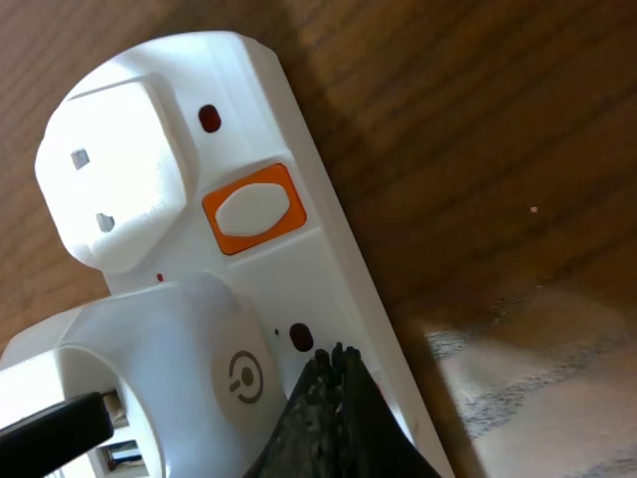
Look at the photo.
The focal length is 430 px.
Say the depth of point (53,102).

About 15.3 centimetres

How far into the scene is point (219,392), counting from the camera?

About 7.4 centimetres

Seen from the camera, which is farther off, point (41,72) or point (431,86)?

Point (41,72)

camera to point (264,392) distance pls

About 8.2 centimetres

Which is nearer in depth, point (68,398) or point (340,215)?

Point (68,398)

How far is point (41,72) away from point (219,392)?

About 14.4 centimetres

Calculate the distance from point (340,215) to point (53,102).

About 11.8 centimetres

